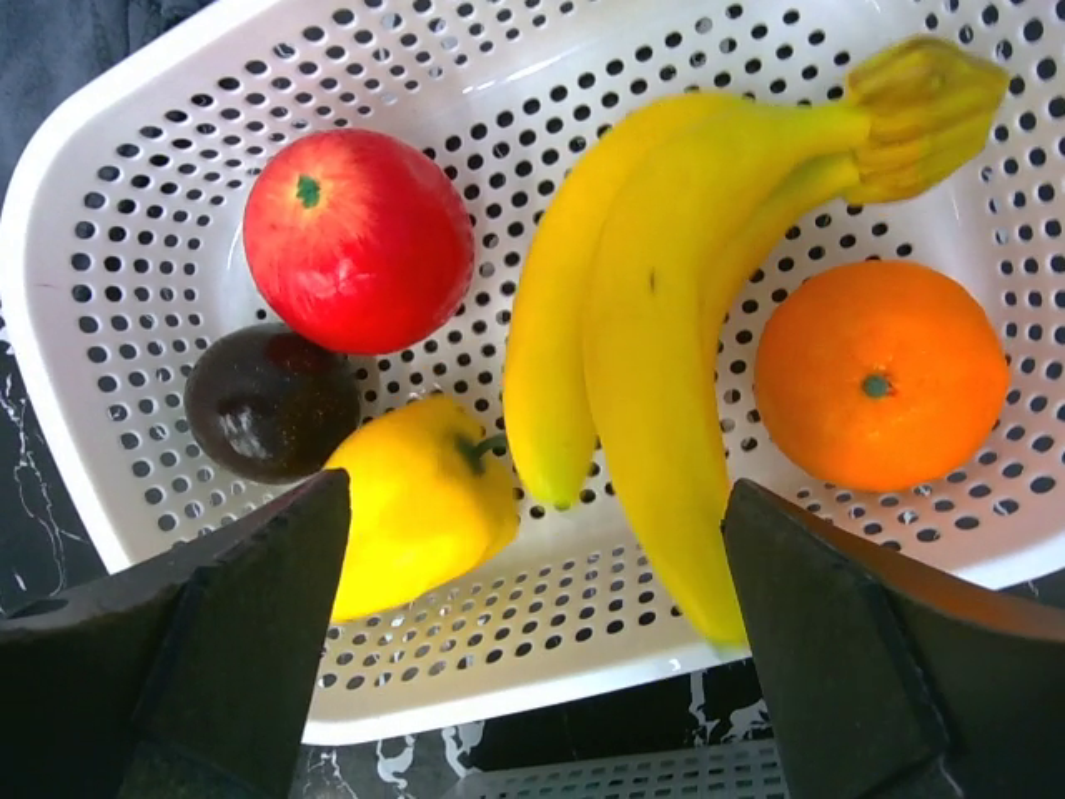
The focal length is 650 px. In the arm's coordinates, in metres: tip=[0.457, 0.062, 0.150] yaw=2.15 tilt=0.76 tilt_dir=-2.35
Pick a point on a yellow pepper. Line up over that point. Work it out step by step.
Yellow pepper: pixel (435, 506)
Going straight down, the gripper lands at: (567, 447)
Error right in the picture: about -0.047 m
Error up in the picture: about -0.024 m
Picture right, in the arm's axes = (cos(yaw), sin(yaw)) = (cos(2.15), sin(2.15)) = (-0.547, 0.837)
Picture up, in the arm's axes = (-sin(yaw), cos(yaw)) = (-0.837, -0.547)
Move = error right * picture right + error up * picture up = -0.047 * (-0.547, 0.837) + (-0.024) * (-0.837, -0.547) = (0.046, -0.026) m
Target = tip + move = (0.457, 0.062) + (0.046, -0.026) = (0.503, 0.036) m
Distance to move = sqrt(0.046^2 + (-0.026)^2) = 0.053 m
Lined up before the move (within 0.02 m)? 0.053 >= 0.02, so no
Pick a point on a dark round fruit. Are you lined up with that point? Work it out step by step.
Dark round fruit: pixel (272, 400)
Going straight down, the gripper lands at: (567, 447)
Error right in the picture: about -0.114 m
Error up in the picture: about 0.010 m
Picture right, in the arm's axes = (cos(yaw), sin(yaw)) = (cos(2.15), sin(2.15)) = (-0.547, 0.837)
Picture up, in the arm's axes = (-sin(yaw), cos(yaw)) = (-0.837, -0.547)
Move = error right * picture right + error up * picture up = -0.114 * (-0.547, 0.837) + 0.010 * (-0.837, -0.547) = (0.054, -0.101) m
Target = tip + move = (0.457, 0.062) + (0.054, -0.101) = (0.511, -0.039) m
Distance to move = sqrt(0.054^2 + (-0.101)^2) = 0.115 m
Lined up (within 0.02 m)? 0.115 >= 0.02, so no
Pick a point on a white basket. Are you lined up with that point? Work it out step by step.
White basket: pixel (123, 262)
Going straight down, the gripper lands at: (567, 447)
Error right in the picture: about -0.178 m
Error up in the picture: about 0.063 m
Picture right, in the arm's axes = (cos(yaw), sin(yaw)) = (cos(2.15), sin(2.15)) = (-0.547, 0.837)
Picture up, in the arm's axes = (-sin(yaw), cos(yaw)) = (-0.837, -0.547)
Move = error right * picture right + error up * picture up = -0.178 * (-0.547, 0.837) + 0.063 * (-0.837, -0.547) = (0.045, -0.183) m
Target = tip + move = (0.457, 0.062) + (0.045, -0.183) = (0.502, -0.121) m
Distance to move = sqrt(0.045^2 + (-0.183)^2) = 0.188 m
Lined up (within 0.02 m)? 0.188 >= 0.02, so no
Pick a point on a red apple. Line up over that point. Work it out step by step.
Red apple: pixel (356, 225)
Going straight down, the gripper lands at: (567, 447)
Error right in the picture: about -0.067 m
Error up in the picture: about 0.069 m
Picture right, in the arm's axes = (cos(yaw), sin(yaw)) = (cos(2.15), sin(2.15)) = (-0.547, 0.837)
Picture up, in the arm's axes = (-sin(yaw), cos(yaw)) = (-0.837, -0.547)
Move = error right * picture right + error up * picture up = -0.067 * (-0.547, 0.837) + 0.069 * (-0.837, -0.547) = (-0.021, -0.094) m
Target = tip + move = (0.457, 0.062) + (-0.021, -0.094) = (0.436, -0.032) m
Distance to move = sqrt((-0.021)^2 + (-0.094)^2) = 0.096 m
Lined up before the move (within 0.02 m)? 0.096 >= 0.02, so no
